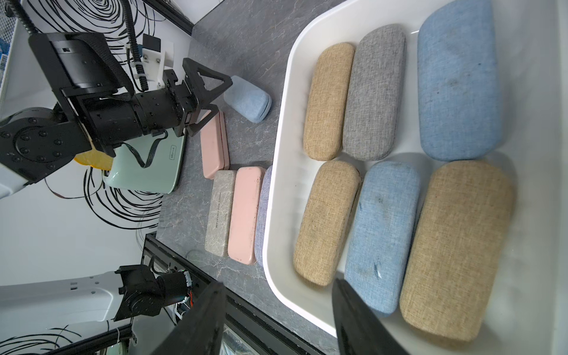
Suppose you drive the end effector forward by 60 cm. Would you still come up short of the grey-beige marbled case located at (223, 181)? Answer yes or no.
No.
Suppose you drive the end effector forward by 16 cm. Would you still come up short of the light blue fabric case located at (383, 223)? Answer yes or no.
No.
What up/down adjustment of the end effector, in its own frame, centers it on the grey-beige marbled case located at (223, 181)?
Down by 10.3 cm.
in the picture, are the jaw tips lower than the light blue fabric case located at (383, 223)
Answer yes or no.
Yes.
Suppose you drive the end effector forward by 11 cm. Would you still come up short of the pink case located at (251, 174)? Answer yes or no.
Yes.
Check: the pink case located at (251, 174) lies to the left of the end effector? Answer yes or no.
Yes.
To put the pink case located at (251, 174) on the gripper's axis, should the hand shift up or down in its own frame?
Down.
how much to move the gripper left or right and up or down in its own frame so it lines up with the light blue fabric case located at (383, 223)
Right by 11.2 cm, down by 4.9 cm.
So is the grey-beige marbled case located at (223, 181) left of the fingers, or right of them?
Left.
